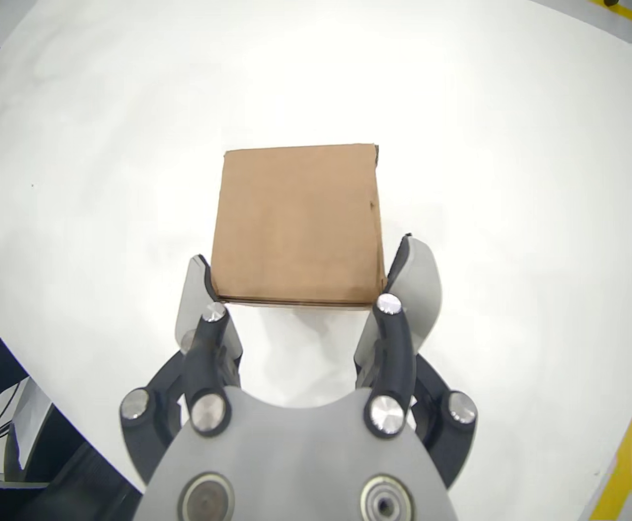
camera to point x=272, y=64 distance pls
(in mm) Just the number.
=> 243
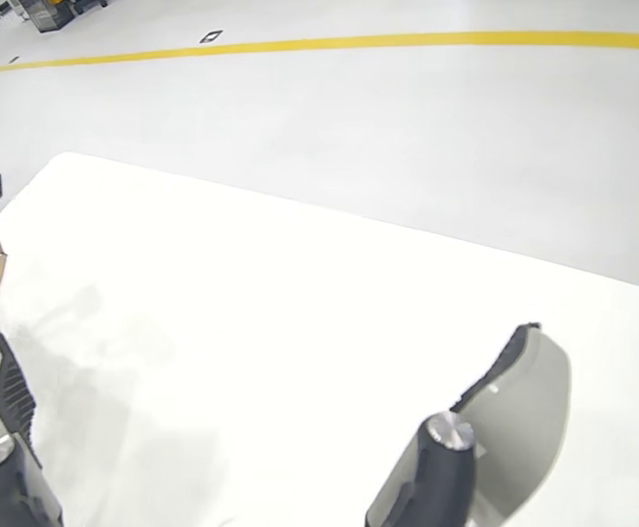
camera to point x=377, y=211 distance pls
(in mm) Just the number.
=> 1289
